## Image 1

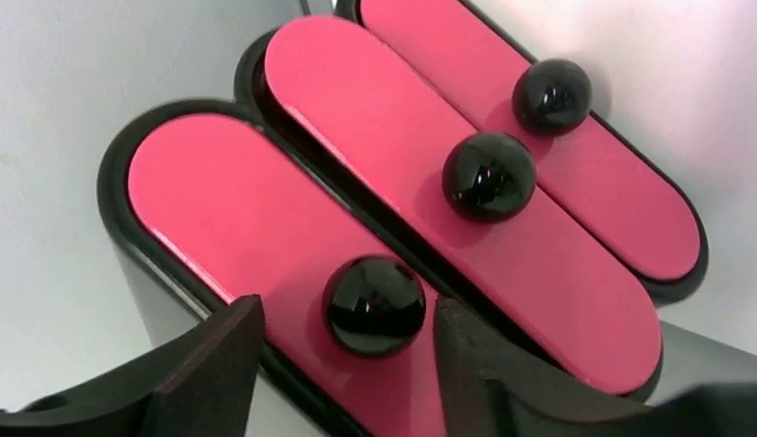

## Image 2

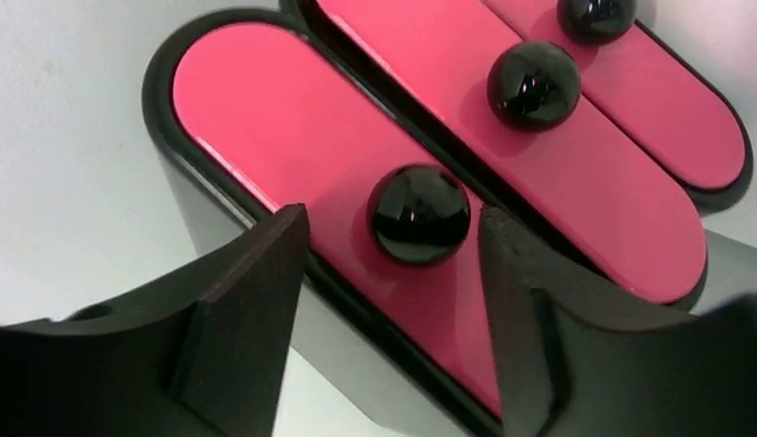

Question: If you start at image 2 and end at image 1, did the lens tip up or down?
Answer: Up

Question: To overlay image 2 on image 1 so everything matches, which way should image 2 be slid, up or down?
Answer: Down

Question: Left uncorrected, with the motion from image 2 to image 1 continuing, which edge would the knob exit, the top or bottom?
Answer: Bottom

